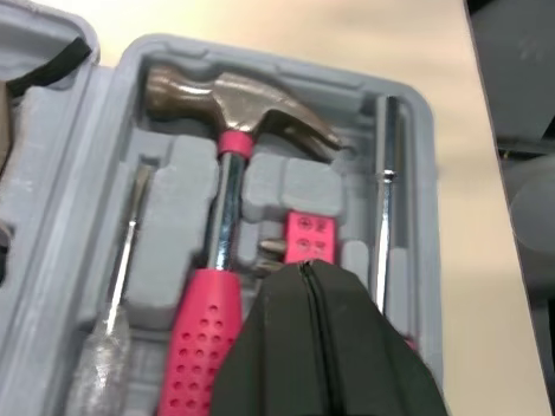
Query: how much behind pixel (8, 238) is pixel (489, 247)
In centimetres, please. Round it.
Result: 3 cm.
Query: Depth estimate for the hammer at (230, 189), please. In centimetres, please. Round it.
Result: 16 cm.
Query: Which of the two, pixel (348, 253) or pixel (264, 32), is further from the camera?
Result: Pixel (264, 32).
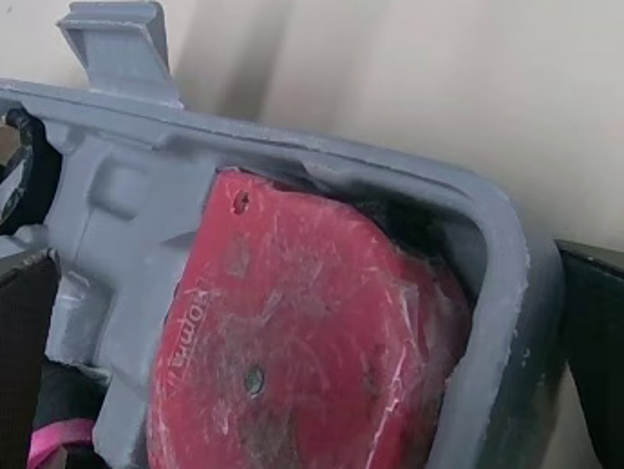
Query: how much behind pixel (255, 431) is pixel (189, 218)
In centimetres, please. Round it.
Result: 4 cm.
Query: Depth estimate for the red tape measure at (297, 397), please. In centimetres, please. Round it.
Result: 11 cm.
Query: Which of the two, pixel (364, 160) or pixel (375, 2), is further from the camera?
Result: Pixel (375, 2).
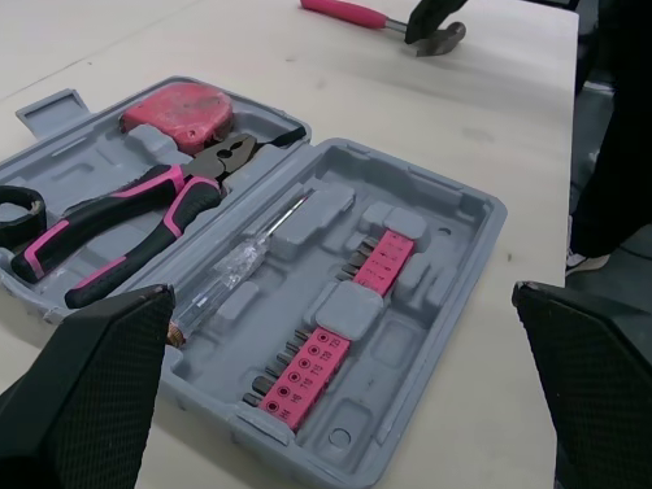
Query: how much behind pixel (90, 356) is pixel (18, 278)
In centimetres, please. Round it.
Result: 16 cm.
Query: Depth estimate for the pink tape measure at (177, 113), please. In centimetres, please. Round it.
Result: 33 cm.
Query: Which of the two, pixel (372, 183) or pixel (120, 209), is further from the camera?
Result: Pixel (372, 183).
